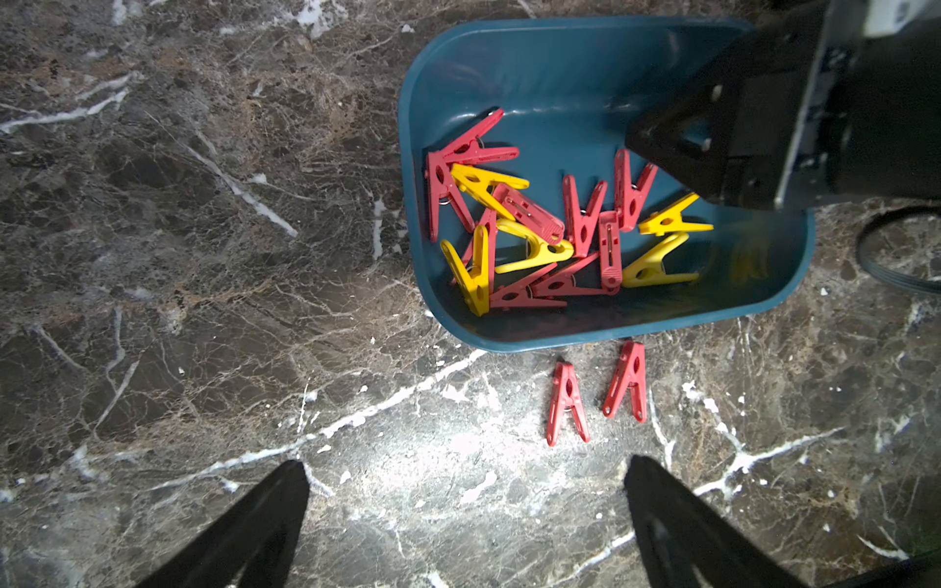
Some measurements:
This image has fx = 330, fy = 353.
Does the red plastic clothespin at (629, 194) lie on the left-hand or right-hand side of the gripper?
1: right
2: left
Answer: 1
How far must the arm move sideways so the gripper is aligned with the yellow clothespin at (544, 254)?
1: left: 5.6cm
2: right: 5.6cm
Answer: 2
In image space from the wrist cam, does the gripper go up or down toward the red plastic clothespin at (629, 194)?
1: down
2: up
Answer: 2
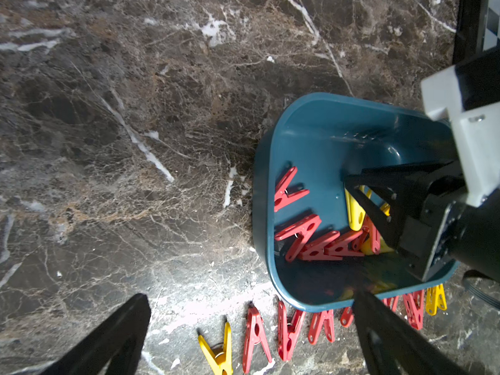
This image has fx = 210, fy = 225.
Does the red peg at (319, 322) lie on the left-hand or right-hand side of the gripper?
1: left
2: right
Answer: 2
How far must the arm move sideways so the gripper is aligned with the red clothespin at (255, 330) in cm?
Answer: right: 0.6cm
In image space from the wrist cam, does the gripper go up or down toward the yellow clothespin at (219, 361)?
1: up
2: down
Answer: 2
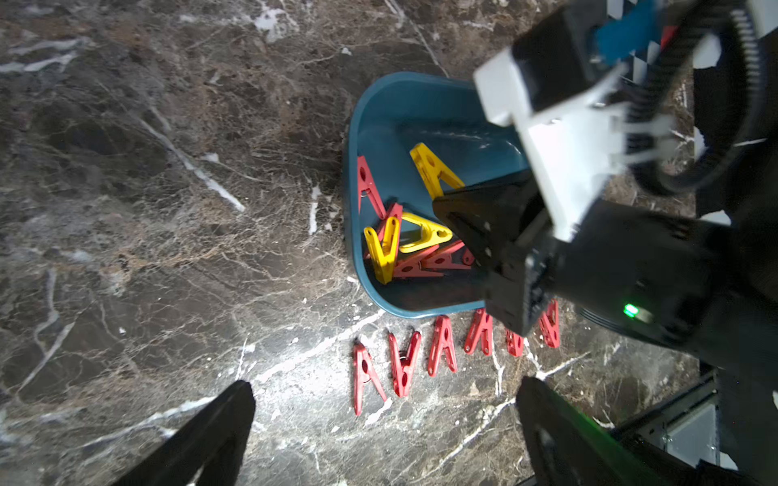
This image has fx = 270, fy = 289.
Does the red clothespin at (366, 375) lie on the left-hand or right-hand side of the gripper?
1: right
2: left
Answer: 2
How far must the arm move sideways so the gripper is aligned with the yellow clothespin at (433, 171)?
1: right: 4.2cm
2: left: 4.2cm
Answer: 1
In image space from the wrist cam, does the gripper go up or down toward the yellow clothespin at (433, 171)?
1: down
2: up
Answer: 2
